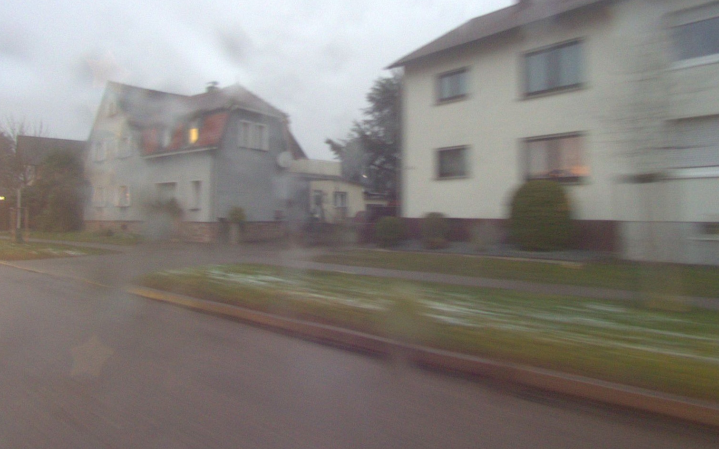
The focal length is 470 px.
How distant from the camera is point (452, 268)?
1234cm

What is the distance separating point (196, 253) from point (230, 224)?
14.1ft

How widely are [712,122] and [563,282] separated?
19.5 ft

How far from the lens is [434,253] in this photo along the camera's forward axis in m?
14.8

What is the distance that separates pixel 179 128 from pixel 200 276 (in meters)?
17.4

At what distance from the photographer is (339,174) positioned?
102 ft

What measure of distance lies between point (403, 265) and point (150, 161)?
18362 mm

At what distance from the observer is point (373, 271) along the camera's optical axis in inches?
474

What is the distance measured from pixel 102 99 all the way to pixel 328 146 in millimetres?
20564

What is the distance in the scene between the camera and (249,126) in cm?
2431

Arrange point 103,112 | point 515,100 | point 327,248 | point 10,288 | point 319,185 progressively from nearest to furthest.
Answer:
point 10,288 → point 515,100 → point 327,248 → point 103,112 → point 319,185

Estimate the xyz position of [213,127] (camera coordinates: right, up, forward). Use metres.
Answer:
(-7.19, 4.66, 22.71)

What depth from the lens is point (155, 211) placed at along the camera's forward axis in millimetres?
25649

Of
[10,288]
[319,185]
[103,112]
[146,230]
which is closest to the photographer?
[10,288]

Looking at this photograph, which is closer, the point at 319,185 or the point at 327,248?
the point at 327,248

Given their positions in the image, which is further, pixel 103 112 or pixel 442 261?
pixel 103 112

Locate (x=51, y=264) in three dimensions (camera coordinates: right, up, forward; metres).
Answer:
(-9.55, -1.21, 14.10)

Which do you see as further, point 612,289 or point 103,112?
point 103,112

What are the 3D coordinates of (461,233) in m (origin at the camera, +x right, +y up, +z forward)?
(3.60, -0.30, 17.34)

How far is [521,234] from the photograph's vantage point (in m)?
13.5

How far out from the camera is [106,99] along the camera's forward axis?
28.7 m

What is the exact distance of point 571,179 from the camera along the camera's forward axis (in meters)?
14.7

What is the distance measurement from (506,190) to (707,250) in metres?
5.51
